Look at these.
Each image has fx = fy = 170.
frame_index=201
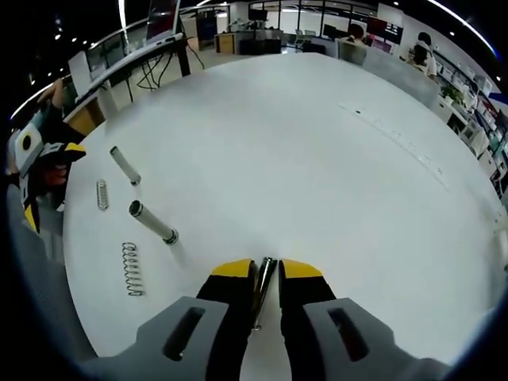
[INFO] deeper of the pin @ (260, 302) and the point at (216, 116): the point at (216, 116)
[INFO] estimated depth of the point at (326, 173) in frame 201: 181 mm
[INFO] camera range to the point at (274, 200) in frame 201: 161 mm
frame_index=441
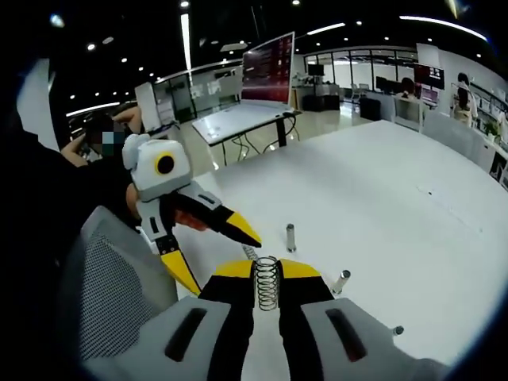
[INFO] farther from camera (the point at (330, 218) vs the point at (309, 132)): the point at (309, 132)
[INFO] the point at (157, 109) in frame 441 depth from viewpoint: 4330 mm
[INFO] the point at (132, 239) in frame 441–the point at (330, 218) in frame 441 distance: 371 mm
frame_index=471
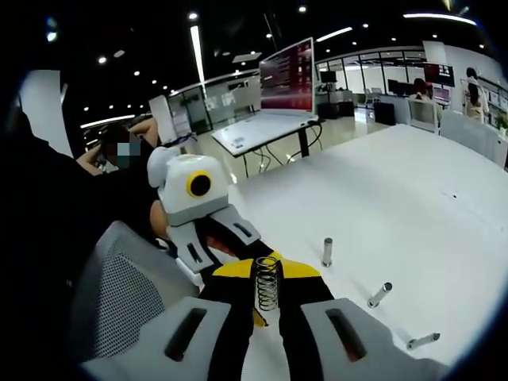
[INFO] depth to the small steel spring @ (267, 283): 111 mm
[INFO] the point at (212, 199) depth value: 177 mm
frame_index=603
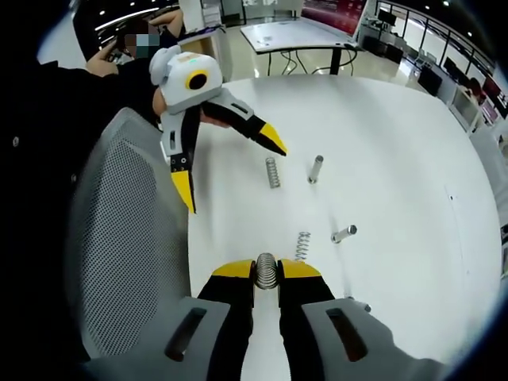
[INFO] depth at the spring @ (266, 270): 112 mm
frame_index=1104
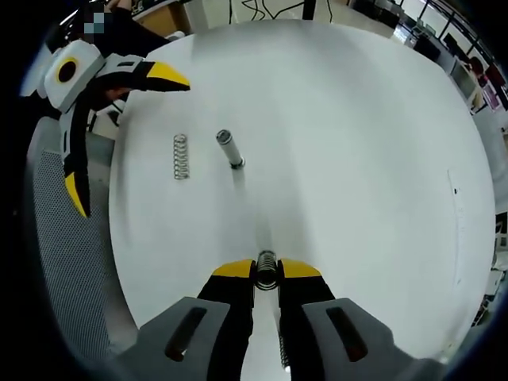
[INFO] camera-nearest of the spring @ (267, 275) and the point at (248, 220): the spring @ (267, 275)
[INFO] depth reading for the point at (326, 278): 142 mm
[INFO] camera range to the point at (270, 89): 194 mm
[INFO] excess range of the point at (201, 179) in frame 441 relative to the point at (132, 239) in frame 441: 297 mm
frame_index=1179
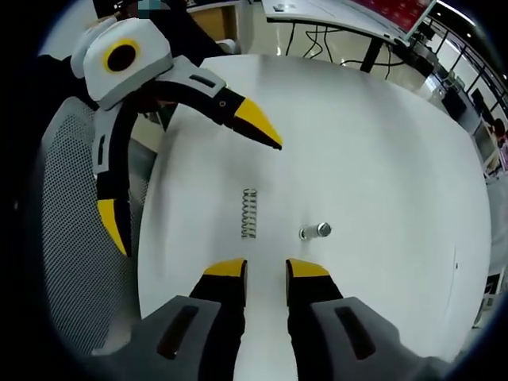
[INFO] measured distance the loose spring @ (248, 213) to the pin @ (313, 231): 75 mm
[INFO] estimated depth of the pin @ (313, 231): 132 mm
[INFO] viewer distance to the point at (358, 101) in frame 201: 318 mm
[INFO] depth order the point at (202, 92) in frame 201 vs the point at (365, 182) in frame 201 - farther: the point at (202, 92) in frame 201
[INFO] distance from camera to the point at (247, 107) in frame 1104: 188 mm
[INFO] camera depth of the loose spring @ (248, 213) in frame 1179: 180 mm
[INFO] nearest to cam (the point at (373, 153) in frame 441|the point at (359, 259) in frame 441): the point at (359, 259) in frame 441
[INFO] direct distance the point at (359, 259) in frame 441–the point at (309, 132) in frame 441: 3046 mm
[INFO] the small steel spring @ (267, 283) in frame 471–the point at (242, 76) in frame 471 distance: 5984 mm
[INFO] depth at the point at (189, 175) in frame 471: 147 mm
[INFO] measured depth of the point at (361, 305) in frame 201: 98 mm
